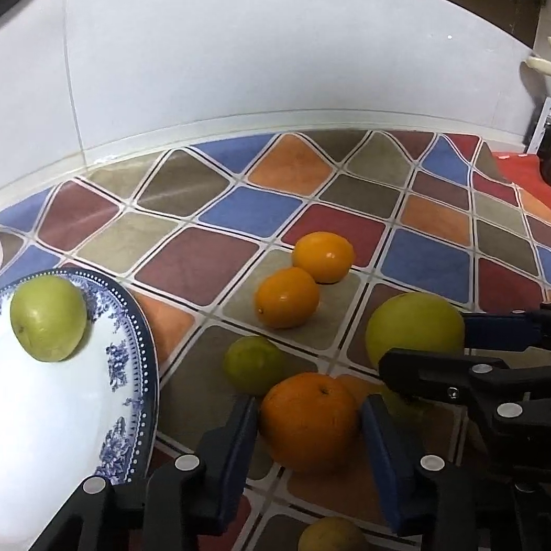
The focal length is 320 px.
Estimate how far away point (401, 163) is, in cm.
34.1
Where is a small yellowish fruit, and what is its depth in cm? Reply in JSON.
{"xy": [332, 549], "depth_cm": 9.1}
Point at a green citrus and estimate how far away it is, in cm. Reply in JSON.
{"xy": [254, 364], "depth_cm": 13.9}
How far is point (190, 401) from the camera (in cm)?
14.6
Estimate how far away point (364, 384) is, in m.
0.161
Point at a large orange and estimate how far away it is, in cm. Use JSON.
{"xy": [309, 421], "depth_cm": 10.9}
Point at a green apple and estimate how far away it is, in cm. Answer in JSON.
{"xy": [48, 318], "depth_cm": 12.5}
